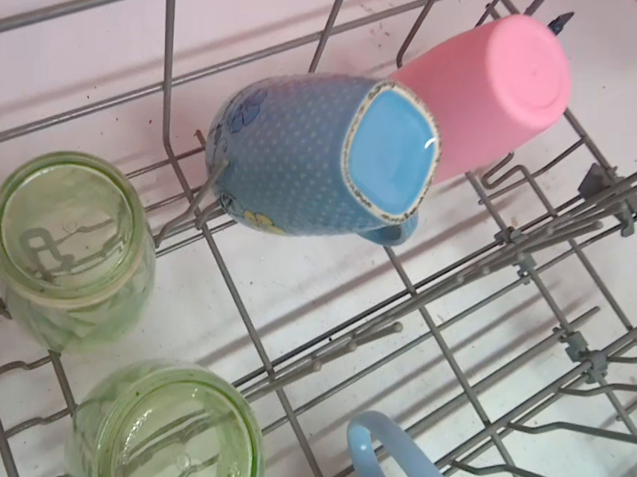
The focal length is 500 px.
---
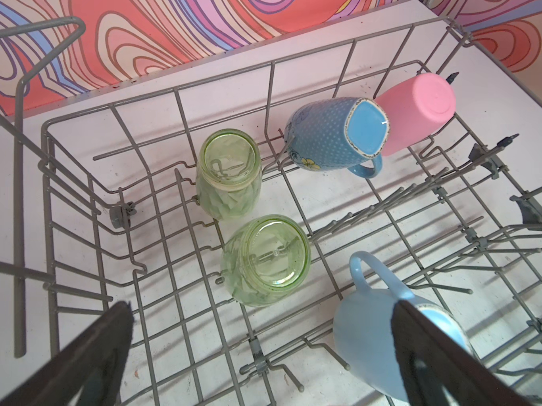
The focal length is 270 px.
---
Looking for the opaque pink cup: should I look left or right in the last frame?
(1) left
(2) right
2

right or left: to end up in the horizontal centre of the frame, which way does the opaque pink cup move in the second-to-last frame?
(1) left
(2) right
1

